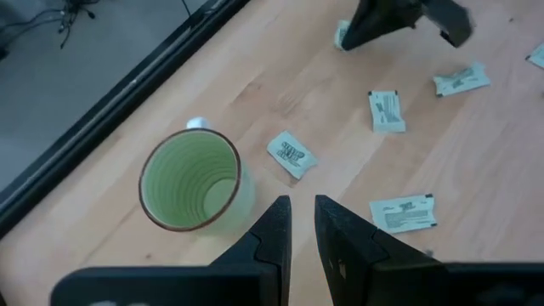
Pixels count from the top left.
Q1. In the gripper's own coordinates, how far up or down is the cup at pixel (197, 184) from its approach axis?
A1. Down: 7.4cm.

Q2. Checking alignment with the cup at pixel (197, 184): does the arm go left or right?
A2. Left.

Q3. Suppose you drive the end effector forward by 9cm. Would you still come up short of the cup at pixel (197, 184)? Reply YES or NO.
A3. YES.

